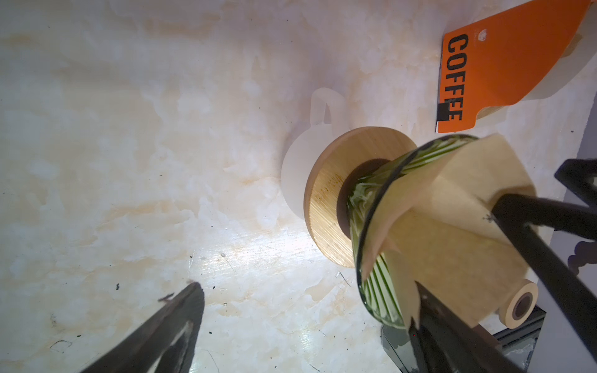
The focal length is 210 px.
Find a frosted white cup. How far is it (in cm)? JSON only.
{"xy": [294, 168], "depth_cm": 22.9}
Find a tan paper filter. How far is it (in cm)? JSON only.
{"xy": [452, 226], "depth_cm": 12.9}
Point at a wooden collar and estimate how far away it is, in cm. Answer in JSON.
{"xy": [326, 200], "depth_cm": 13.7}
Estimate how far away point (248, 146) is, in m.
0.21
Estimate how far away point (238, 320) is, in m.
0.25
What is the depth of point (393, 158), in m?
0.15
